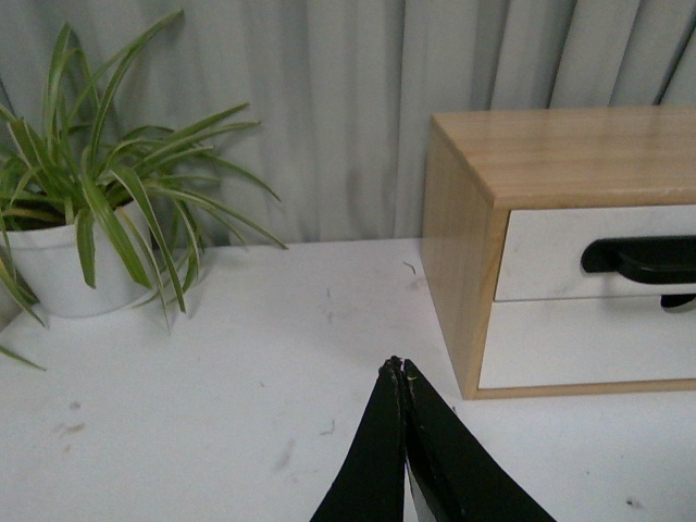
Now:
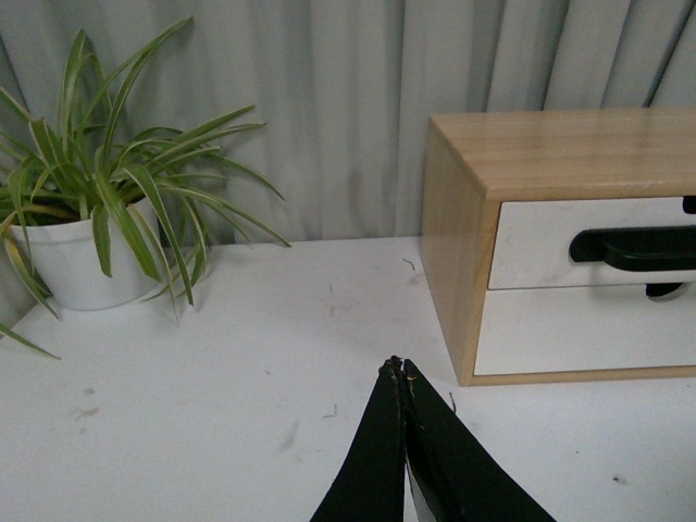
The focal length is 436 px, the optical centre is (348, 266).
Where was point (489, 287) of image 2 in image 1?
[496, 299]
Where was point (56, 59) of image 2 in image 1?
[39, 54]
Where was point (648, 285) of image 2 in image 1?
[663, 296]
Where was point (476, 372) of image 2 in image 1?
[481, 385]
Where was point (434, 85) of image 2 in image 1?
[436, 82]
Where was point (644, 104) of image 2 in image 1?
[654, 102]
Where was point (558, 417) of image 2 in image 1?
[567, 433]
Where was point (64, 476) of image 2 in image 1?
[46, 500]
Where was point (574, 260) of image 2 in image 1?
[586, 270]
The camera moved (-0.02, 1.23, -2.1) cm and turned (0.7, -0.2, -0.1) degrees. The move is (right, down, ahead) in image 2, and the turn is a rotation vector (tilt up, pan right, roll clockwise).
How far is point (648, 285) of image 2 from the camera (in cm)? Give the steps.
Same point in image 1: (663, 296)
Lens distortion: small
Corrected for the turn = (663, 296) rotated by (-0.7, 0.2, 0.1) degrees = (666, 302)
Parallax in x = 666 - 648 = 18 px
Pixels from centre = 666 - 348 = 318 px
Depth = (focal length * move right - pixels from centre * move ahead) / parallax = (436 * (-0.02) - 318 * (-2.1)) / 18 = (-8.72 - (-667.8)) / 18 = 659.08 / 18 = 36.6 cm
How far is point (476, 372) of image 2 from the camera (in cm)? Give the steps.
Same point in image 1: (481, 385)
Lens distortion: small
Corrected for the turn = (481, 385) rotated by (-0.7, 0.2, 0.1) degrees = (483, 391)
Parallax in y = 391 - 372 = 19 px
Pixels from centre = 391 - 266 = 125 px
Depth = (focal length * move down - pixels from centre * move ahead) / parallax = (436 * 1.23 - 125 * (-2.1)) / 19 = (536.28 - (-262.5)) / 19 = 798.78 / 19 = 42.0 cm
